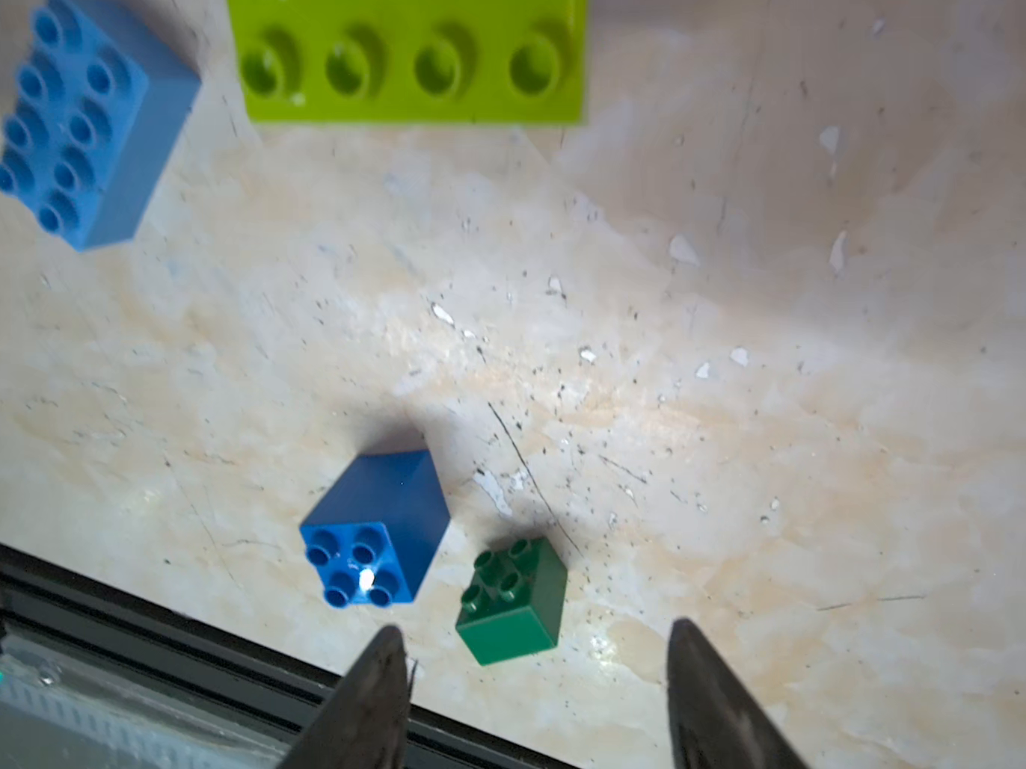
Question: What's the length of the vector from the lime green brick at 388,28 to the blue brick at 104,84?
Answer: 0.108 m.

Question: Estimate the camera's range to the blue brick at 104,84.
Answer: 0.137 m.

